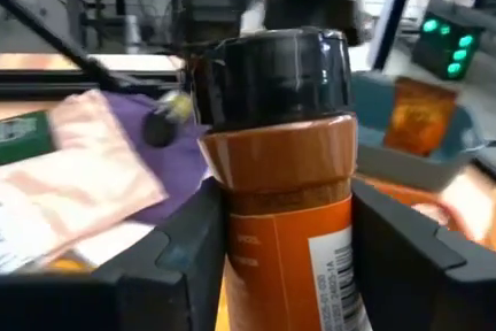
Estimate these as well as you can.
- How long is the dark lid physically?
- 3.9 centimetres.
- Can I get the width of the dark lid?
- 2.1 centimetres.
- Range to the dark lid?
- 8.3 centimetres.
